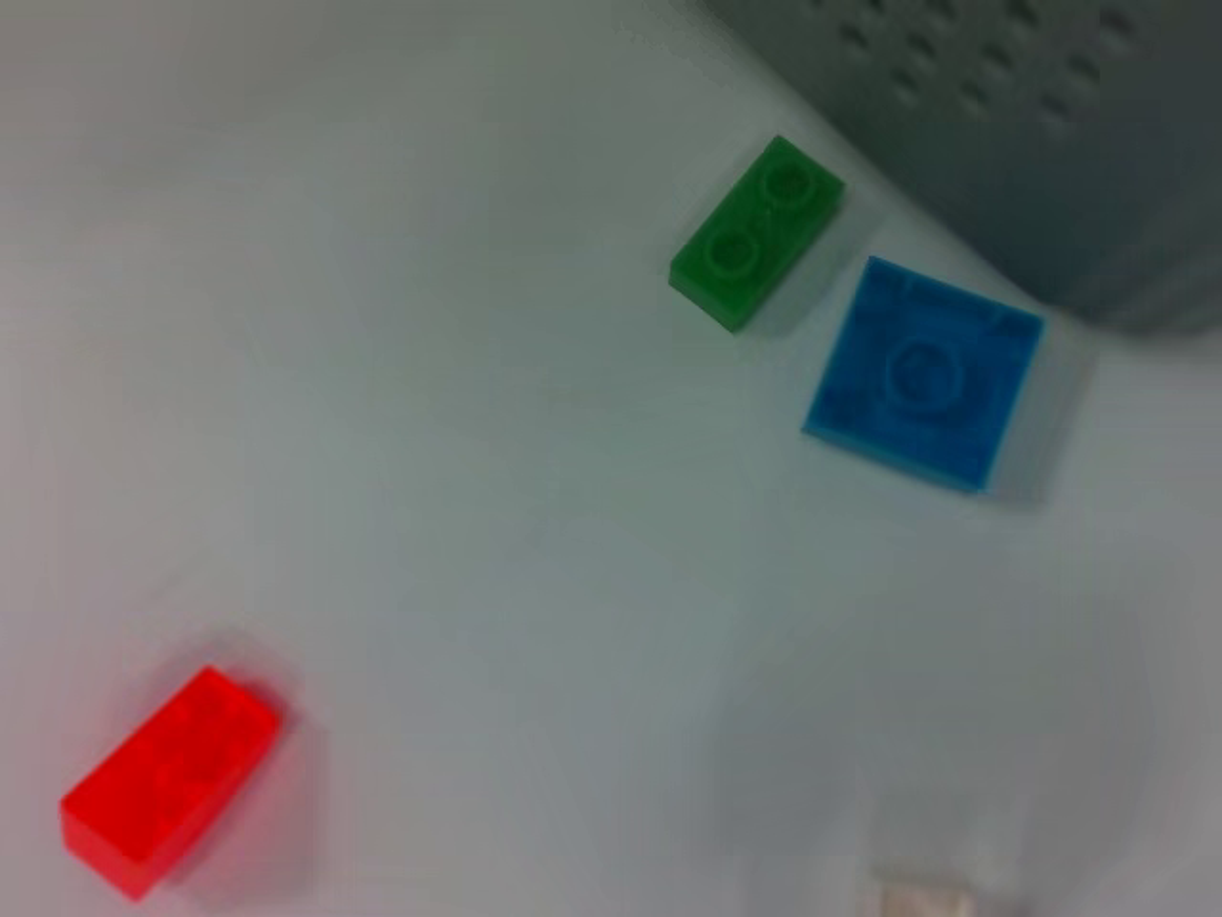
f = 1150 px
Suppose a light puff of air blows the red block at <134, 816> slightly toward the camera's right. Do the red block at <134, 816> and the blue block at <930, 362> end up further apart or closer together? closer together
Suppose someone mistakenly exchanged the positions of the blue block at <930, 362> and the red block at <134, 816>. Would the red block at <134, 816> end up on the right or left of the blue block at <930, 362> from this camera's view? right
